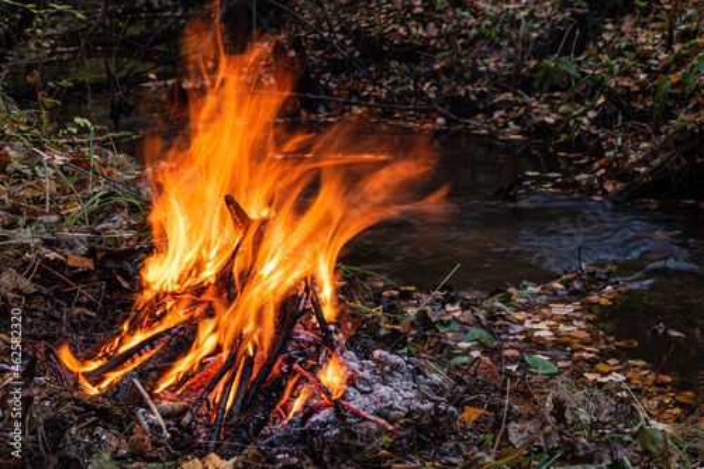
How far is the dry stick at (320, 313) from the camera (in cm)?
280.5
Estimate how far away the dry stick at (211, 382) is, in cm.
244.7
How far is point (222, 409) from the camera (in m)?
2.348
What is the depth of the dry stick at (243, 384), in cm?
243.8
